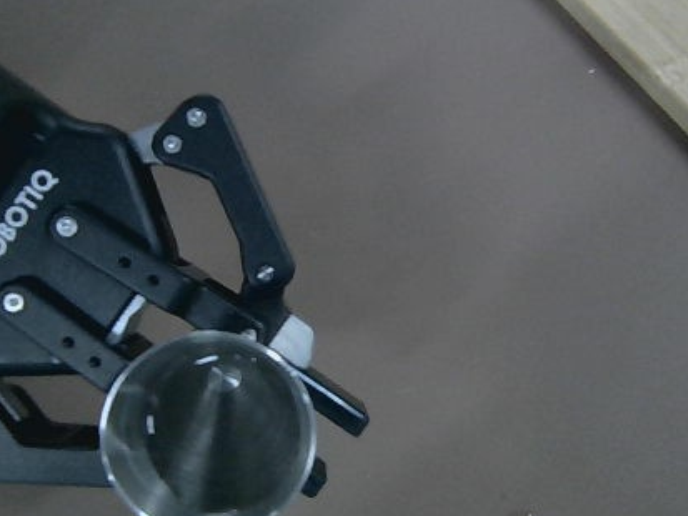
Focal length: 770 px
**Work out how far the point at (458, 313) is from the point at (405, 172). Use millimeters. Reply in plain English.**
A string stretched from the point at (458, 313) to the point at (405, 172) would measure 80 millimeters.

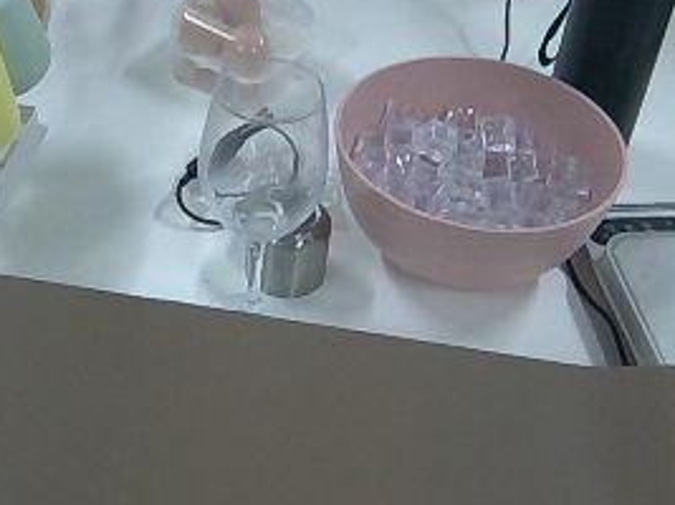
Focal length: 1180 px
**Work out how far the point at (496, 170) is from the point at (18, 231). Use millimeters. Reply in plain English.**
A string stretched from the point at (496, 170) to the point at (18, 231) would measure 342 millimeters.

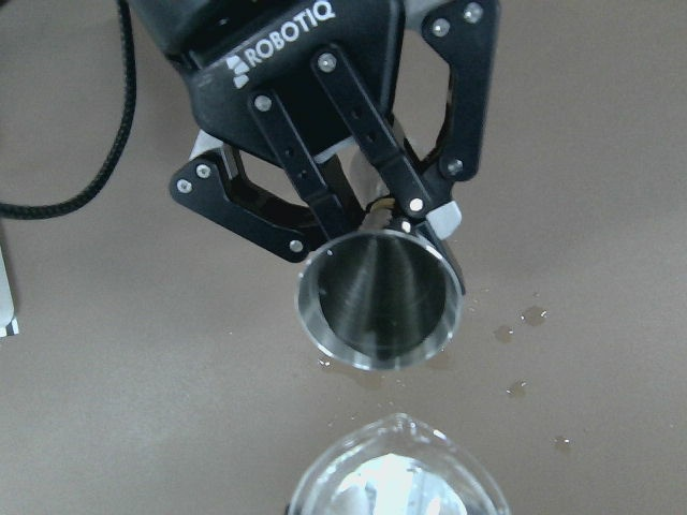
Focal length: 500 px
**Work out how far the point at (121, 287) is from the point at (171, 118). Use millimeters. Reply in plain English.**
A string stretched from the point at (121, 287) to the point at (171, 118) would measure 132 millimeters.

